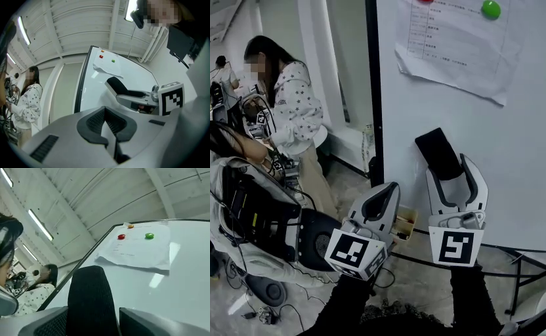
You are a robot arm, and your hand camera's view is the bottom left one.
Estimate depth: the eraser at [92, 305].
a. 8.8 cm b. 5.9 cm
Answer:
a
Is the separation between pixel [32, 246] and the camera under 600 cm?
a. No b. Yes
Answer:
b
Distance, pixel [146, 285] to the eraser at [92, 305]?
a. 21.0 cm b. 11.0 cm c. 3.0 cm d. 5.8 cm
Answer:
b
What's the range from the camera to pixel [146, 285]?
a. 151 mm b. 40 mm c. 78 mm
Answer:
a
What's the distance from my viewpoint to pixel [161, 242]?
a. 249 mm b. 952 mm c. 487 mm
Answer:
a
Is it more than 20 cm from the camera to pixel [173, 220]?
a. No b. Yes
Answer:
b
